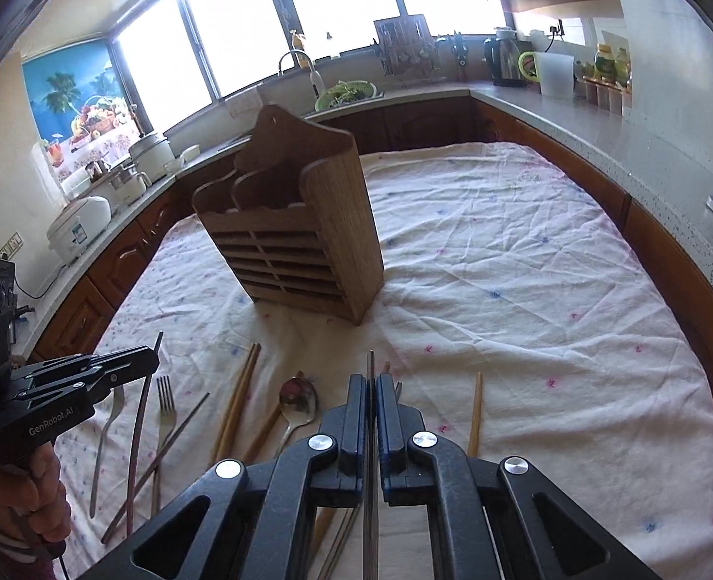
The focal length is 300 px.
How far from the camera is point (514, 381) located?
0.580ft

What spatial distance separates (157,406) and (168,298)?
0.664 feet

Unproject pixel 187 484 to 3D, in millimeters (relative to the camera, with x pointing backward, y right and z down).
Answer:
(-176, -140, 155)

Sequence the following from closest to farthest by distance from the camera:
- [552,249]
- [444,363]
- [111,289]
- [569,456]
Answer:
[569,456] → [444,363] → [552,249] → [111,289]

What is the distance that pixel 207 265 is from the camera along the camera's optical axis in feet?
1.40

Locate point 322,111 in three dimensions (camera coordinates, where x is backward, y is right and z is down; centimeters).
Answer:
(-112.0, -15.1, -77.0)

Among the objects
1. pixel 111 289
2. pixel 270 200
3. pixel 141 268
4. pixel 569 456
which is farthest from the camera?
pixel 141 268

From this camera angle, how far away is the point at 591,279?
21.3cm

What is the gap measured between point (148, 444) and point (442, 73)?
1697 mm

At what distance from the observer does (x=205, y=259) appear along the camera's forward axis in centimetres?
44.8

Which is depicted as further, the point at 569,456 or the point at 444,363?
the point at 444,363

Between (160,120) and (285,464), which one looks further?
(160,120)

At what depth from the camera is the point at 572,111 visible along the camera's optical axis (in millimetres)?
488

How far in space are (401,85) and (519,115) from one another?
3.088 feet

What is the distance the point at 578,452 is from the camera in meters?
0.12

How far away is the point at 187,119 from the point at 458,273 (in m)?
2.22

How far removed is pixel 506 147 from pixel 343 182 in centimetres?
40.0

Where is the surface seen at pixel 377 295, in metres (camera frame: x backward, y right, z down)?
(-0.277, 0.019, 0.005)

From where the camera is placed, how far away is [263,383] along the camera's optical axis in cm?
23.5

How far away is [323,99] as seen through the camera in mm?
1254

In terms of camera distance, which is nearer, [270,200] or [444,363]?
[444,363]

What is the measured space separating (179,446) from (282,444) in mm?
110

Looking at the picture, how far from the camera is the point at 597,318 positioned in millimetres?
184
